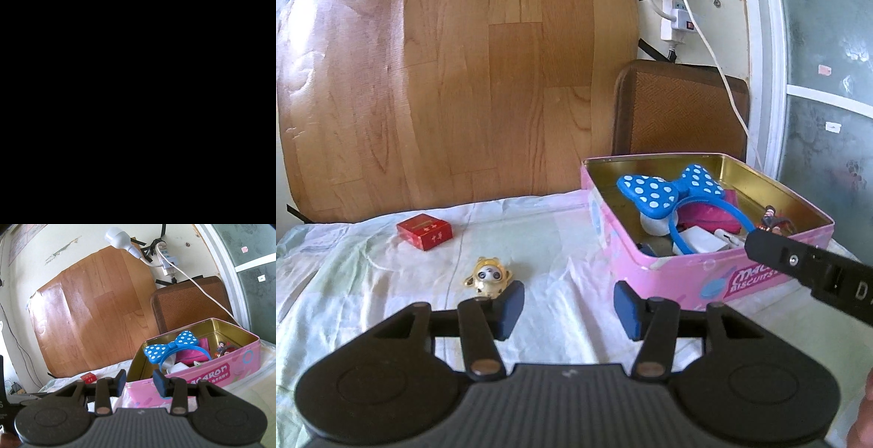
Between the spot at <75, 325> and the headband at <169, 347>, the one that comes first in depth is the headband at <169, 347>.
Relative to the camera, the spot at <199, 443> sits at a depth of three centimetres.
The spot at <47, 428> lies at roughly three centimetres from the camera.
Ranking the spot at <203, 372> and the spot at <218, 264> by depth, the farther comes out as the spot at <218, 264>.
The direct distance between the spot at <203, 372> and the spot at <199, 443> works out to nineteen centimetres.
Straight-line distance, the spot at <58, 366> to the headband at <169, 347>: sixty-six centimetres.
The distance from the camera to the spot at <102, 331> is fifty-six centimetres.
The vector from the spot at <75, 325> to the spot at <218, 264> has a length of seventy-four centimetres.
